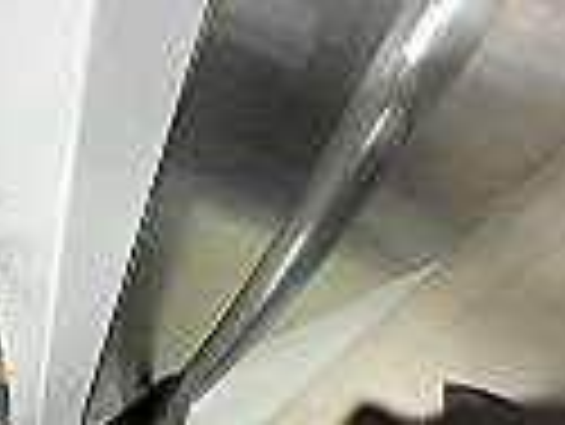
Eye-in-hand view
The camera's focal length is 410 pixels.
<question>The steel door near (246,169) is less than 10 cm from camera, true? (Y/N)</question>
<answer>N.</answer>
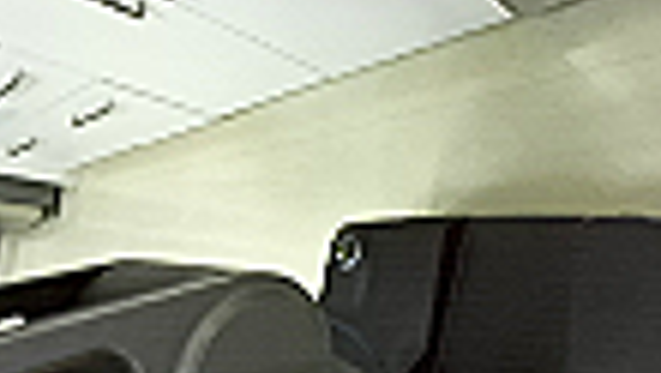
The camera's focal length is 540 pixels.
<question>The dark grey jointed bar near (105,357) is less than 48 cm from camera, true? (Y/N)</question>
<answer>Y.</answer>
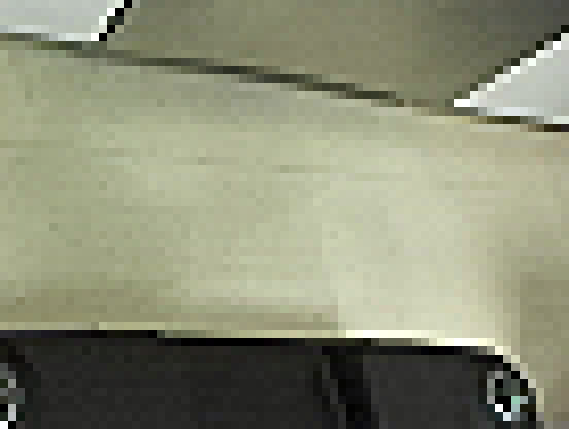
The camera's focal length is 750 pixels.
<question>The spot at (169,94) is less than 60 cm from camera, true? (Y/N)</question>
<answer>N.</answer>
